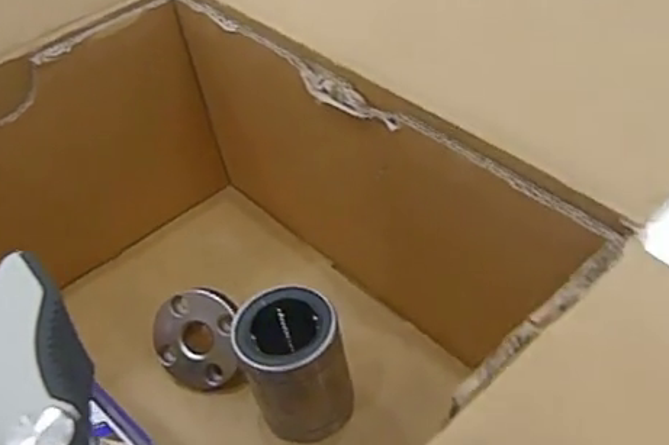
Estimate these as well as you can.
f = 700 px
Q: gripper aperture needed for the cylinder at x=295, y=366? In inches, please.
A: Best guess: 1.9 in.
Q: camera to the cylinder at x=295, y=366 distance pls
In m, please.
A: Its depth is about 0.324 m.
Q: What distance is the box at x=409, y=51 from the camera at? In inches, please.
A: Around 12.5 in.
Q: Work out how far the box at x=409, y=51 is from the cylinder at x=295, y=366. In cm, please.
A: About 15.4 cm apart.
